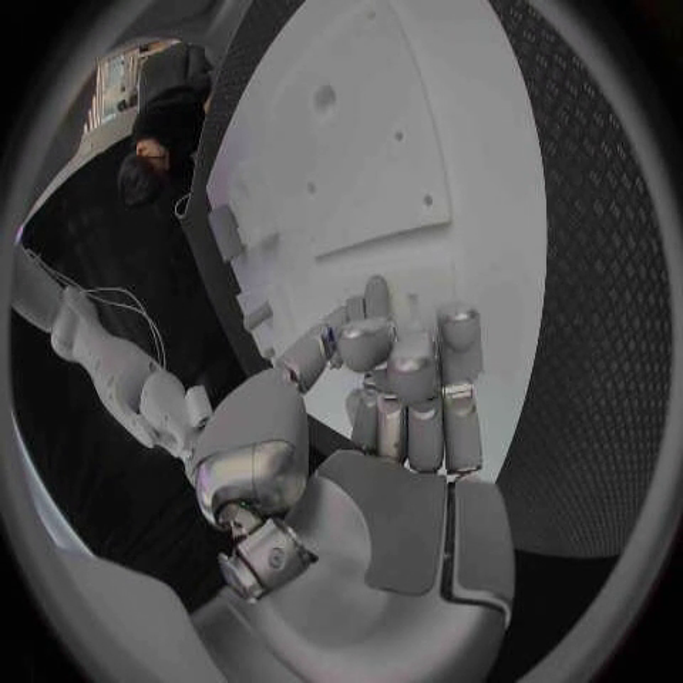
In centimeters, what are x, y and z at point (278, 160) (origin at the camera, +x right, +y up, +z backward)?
(-5.6, 12.4, -13.1)

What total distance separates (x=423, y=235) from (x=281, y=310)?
169 mm

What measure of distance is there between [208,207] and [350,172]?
328 millimetres

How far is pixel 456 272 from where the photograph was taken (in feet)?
0.319

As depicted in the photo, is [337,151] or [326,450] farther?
[326,450]

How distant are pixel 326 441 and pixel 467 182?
1.256 feet

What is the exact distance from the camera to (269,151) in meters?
0.132

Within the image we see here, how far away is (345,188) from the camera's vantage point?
0.354 feet

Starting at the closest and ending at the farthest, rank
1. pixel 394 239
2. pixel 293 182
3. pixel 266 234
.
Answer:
1. pixel 394 239
2. pixel 293 182
3. pixel 266 234

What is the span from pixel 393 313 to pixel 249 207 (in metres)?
0.161

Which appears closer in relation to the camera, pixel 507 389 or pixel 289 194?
pixel 507 389

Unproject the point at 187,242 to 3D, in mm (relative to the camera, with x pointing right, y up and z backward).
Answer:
(-469, 241, -437)

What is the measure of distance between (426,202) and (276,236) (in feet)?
0.485

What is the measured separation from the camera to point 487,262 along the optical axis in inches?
3.29

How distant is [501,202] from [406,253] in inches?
2.37

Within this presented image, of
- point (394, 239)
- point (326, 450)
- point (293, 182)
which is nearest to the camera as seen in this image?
point (394, 239)

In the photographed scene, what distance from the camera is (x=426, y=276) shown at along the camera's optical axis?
0.103 metres

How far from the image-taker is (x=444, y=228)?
0.091 m

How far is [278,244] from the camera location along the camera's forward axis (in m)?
0.183

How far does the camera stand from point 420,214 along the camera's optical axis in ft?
0.291

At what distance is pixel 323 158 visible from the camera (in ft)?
0.349

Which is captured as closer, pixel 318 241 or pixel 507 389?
pixel 507 389

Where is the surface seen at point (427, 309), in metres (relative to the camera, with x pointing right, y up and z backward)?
(0.050, 0.016, -0.111)
